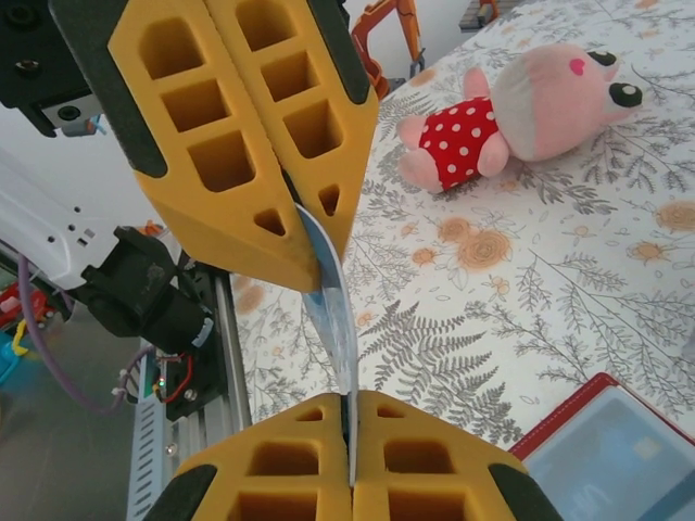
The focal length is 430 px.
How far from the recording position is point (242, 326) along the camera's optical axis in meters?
0.470

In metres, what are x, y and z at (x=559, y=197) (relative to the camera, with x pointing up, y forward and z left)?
(0.055, 0.372, -0.184)

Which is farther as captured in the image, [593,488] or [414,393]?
[414,393]

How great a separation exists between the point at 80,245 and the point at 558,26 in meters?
0.605

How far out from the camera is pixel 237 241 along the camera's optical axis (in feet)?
0.277

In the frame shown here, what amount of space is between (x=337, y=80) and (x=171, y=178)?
0.039 m

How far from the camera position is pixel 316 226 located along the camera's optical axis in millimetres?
83

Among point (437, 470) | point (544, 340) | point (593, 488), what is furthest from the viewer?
point (544, 340)

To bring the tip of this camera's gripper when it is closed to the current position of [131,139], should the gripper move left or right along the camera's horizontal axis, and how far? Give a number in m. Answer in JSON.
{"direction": "left", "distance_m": 0.040}

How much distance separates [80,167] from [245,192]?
2.249ft

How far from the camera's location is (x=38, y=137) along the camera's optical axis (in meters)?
0.597

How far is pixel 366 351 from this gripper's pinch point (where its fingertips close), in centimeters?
27.9

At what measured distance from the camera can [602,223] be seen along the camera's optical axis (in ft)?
1.098

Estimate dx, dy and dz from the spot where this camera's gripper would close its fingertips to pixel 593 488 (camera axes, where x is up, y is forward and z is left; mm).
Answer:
(-89, 133, -130)

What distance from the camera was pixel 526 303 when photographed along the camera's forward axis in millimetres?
324

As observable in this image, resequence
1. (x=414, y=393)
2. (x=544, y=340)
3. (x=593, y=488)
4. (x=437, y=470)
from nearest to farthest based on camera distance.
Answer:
(x=437, y=470) < (x=593, y=488) < (x=544, y=340) < (x=414, y=393)

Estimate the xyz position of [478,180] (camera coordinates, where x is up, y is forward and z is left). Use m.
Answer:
(0.080, 0.434, -0.132)

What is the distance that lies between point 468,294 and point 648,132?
0.698ft

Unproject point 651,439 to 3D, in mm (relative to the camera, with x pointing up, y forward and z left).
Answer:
(-97, 228, -163)

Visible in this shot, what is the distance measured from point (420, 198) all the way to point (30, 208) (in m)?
0.357

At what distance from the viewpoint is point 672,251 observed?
0.963 feet

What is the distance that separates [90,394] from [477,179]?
52.8cm

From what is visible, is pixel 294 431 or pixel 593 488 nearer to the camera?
pixel 294 431

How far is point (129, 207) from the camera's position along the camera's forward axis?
0.698 meters

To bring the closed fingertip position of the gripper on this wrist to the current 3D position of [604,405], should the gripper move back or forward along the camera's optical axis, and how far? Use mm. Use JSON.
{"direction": "forward", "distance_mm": 154}

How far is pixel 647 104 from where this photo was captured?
1.272ft
